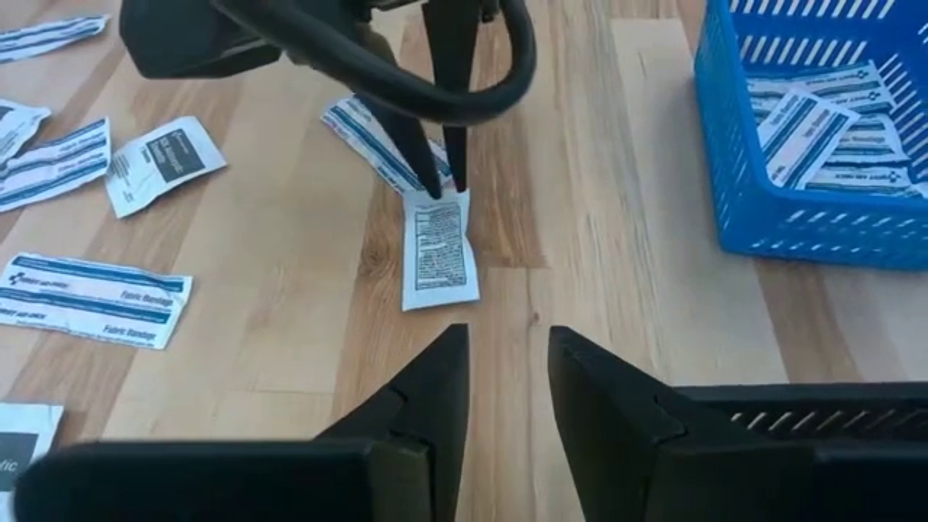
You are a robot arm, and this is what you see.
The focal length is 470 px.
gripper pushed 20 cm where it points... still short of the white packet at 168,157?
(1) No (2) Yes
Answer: (1) No
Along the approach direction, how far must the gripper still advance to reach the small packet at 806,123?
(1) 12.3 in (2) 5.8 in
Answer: (2) 5.8 in
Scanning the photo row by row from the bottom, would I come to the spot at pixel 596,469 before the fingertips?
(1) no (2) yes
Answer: (2) yes
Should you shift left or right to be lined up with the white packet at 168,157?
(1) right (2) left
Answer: (2) left
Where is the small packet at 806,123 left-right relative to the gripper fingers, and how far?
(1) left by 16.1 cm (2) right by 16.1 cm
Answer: (2) right by 16.1 cm
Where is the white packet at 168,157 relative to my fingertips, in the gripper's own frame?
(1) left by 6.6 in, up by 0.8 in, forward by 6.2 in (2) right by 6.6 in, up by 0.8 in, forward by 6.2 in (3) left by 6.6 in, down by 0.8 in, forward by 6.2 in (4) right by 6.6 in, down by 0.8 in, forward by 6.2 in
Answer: (1) left by 6.6 in, up by 0.8 in, forward by 6.2 in
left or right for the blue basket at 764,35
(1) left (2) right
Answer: (2) right
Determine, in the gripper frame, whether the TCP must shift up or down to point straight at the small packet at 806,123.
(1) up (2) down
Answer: (1) up
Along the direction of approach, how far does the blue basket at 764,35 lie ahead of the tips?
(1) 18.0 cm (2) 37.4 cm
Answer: (1) 18.0 cm
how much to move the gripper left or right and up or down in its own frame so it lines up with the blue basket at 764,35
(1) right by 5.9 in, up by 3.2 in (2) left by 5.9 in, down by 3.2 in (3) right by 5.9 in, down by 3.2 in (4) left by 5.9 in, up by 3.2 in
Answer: (1) right by 5.9 in, up by 3.2 in
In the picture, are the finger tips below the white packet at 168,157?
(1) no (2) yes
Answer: (2) yes
